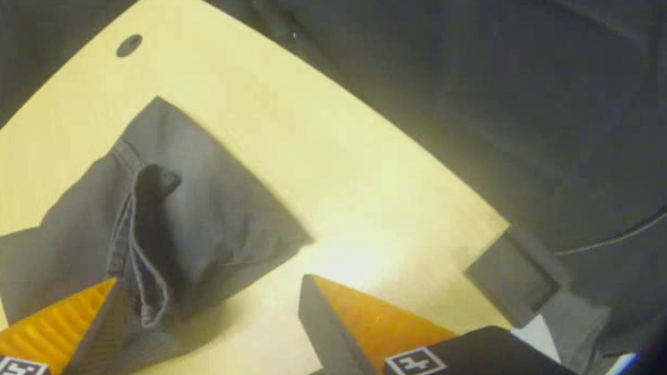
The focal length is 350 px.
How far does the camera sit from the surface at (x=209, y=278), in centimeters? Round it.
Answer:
about 25 cm
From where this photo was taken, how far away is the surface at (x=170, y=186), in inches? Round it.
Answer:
about 10 in
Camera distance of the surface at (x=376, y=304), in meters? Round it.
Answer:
about 0.12 m
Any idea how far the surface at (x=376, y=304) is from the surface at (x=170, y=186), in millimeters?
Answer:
about 213 mm
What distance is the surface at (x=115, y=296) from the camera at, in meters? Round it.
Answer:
about 0.11 m
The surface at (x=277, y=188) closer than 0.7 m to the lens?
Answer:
yes
